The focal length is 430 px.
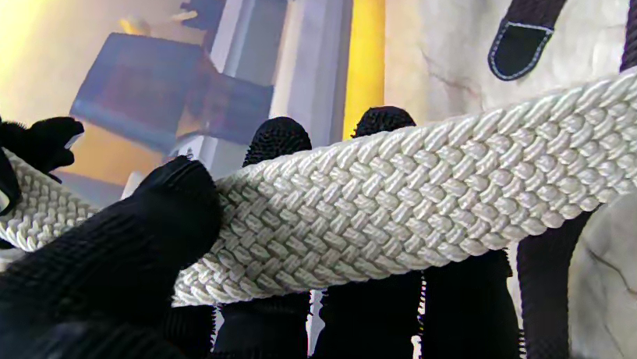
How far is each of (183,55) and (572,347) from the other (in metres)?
0.556

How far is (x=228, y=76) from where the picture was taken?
60.9 cm

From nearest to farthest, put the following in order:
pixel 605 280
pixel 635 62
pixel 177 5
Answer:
pixel 635 62, pixel 605 280, pixel 177 5

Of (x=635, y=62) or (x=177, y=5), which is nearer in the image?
(x=635, y=62)

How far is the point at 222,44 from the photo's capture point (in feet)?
2.083

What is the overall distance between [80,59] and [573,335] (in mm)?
601

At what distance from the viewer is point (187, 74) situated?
1.928ft

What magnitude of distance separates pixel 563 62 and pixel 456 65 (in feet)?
0.541

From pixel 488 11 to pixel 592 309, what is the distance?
0.884 ft

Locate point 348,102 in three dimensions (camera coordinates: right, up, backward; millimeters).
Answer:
(41, 115, -658)

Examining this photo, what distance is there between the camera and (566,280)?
0.241 metres

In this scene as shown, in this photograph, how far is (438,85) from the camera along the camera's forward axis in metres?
0.481

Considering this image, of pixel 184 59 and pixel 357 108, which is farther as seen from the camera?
pixel 357 108

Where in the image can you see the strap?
[426,193]

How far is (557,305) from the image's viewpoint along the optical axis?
238mm

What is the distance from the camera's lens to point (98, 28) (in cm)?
58.0

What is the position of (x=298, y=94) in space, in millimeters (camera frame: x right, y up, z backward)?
(-33, 126, -635)

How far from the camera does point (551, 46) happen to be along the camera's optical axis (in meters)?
0.300
